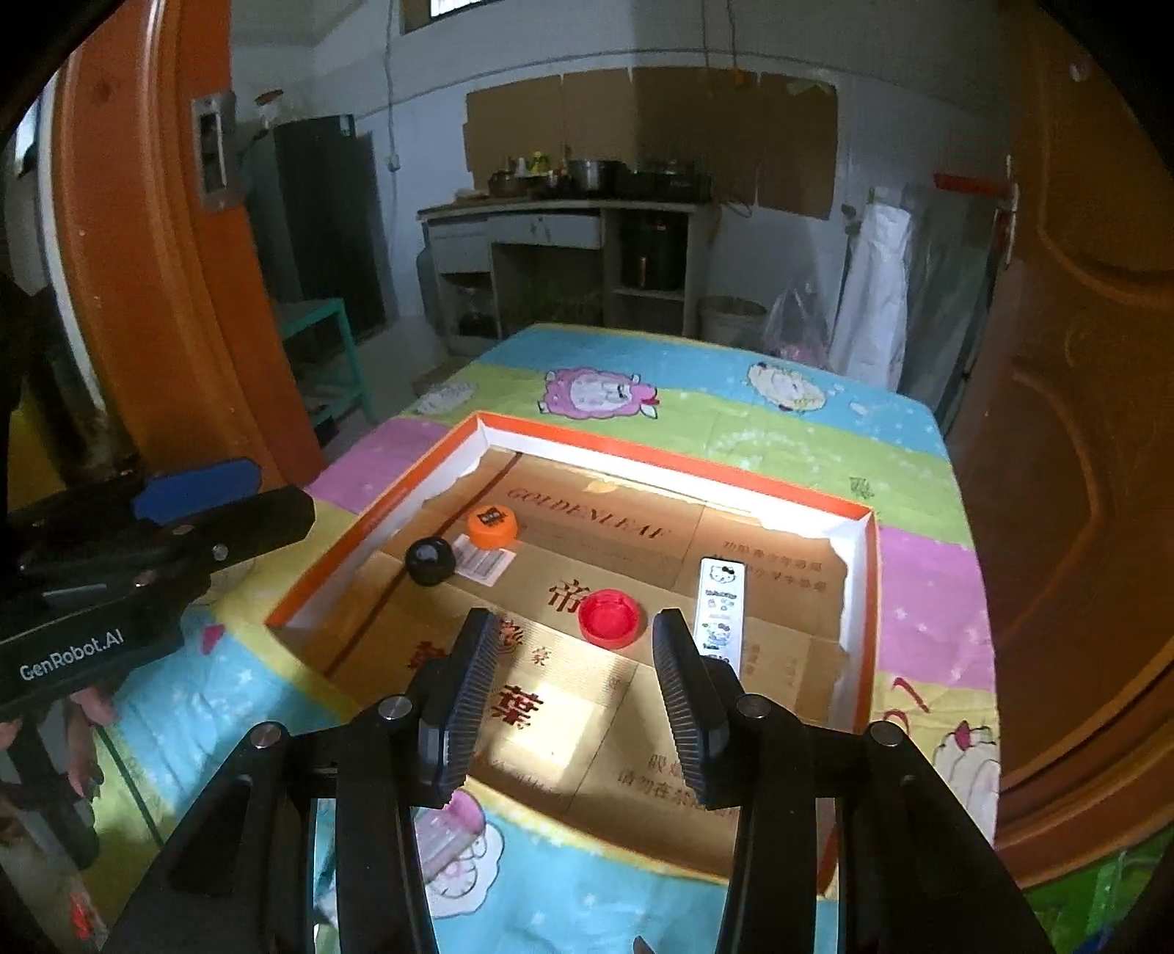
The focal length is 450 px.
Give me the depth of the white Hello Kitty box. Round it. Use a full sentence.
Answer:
The z-distance from the camera to the white Hello Kitty box is 9 inches.
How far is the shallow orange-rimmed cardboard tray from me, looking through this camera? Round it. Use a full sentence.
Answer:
The shallow orange-rimmed cardboard tray is at a depth of 9 inches.
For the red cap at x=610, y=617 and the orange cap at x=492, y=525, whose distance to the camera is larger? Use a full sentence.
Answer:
Measured from the camera, the farther of the red cap at x=610, y=617 and the orange cap at x=492, y=525 is the orange cap.
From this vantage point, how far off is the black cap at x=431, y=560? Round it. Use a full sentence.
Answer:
The scene depth at the black cap at x=431, y=560 is 10 inches.
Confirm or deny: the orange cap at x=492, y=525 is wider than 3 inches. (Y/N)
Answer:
N
